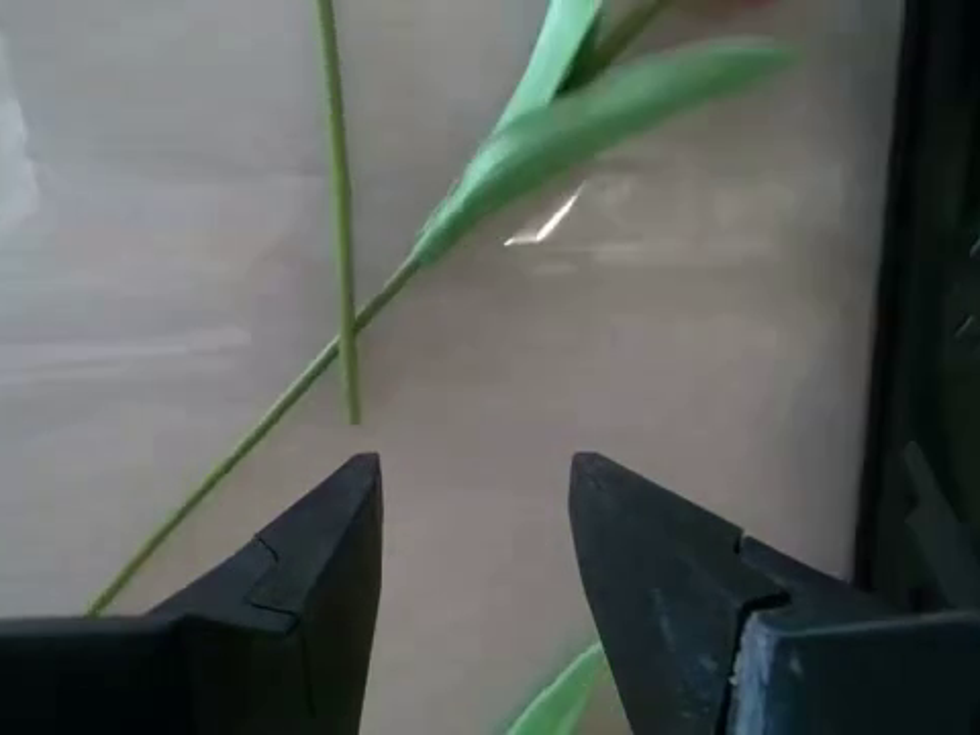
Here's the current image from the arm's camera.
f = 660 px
Tell me whether the jaws would still fall short of the green leaf at (x=680, y=78) once pushed 20 cm along their axis. True or false?
Answer:
False.
So if I just push forward from here, do I pass within 4.8 cm of the green stem at (x=407, y=268)? True or false?
Answer:
True.
Looking at the gripper, is the green leaf at (x=680, y=78) off to its left or its right?
Answer:
right
Is the green stem at (x=407, y=268) beyond where the jaws end up after a 5 cm advance along their pointing direction? True or false?
Answer:
True.
gripper cam: up or down to line up with the green leaf at (x=680, y=78)?
Answer:
up
